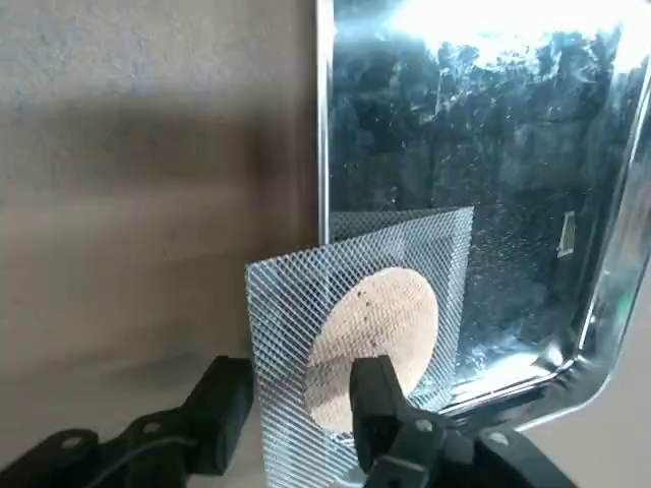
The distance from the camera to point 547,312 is 24.5 cm.
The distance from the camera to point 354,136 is 16.2 cm.
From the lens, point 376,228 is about 18.0 cm away.
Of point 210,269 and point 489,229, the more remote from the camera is point 489,229.
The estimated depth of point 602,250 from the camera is 24.1 cm.
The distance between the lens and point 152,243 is 14.9 cm.
